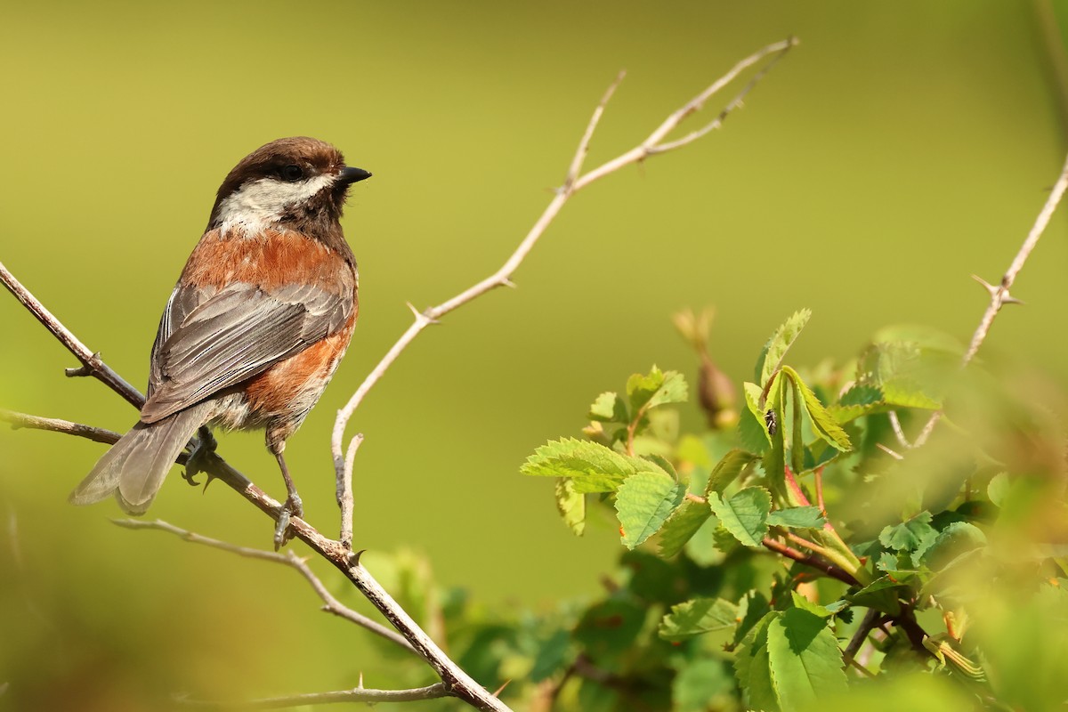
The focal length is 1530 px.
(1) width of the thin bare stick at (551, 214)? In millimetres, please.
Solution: Width-wise, the thin bare stick at (551, 214) comes in at 4 millimetres.
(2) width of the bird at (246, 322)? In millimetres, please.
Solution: Width-wise, the bird at (246, 322) comes in at 58 millimetres.
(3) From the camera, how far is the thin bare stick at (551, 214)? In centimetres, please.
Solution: The thin bare stick at (551, 214) is at a depth of 41.7 centimetres.
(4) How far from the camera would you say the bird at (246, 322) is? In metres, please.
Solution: The estimated depth of the bird at (246, 322) from the camera is 0.488 metres.
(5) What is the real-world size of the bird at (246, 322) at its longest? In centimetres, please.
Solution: In real life, the bird at (246, 322) is about 13.3 centimetres long.
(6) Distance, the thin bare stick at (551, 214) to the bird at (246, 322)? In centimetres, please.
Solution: The distance of the thin bare stick at (551, 214) from the bird at (246, 322) is about 12.3 centimetres.
